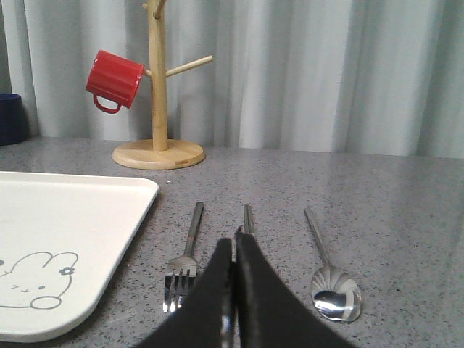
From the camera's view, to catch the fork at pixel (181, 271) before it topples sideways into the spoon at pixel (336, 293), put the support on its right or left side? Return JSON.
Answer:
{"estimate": "right"}
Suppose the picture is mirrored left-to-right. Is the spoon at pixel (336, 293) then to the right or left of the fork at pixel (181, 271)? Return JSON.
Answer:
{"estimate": "left"}
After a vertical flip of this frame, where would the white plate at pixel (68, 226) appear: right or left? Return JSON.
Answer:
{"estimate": "left"}
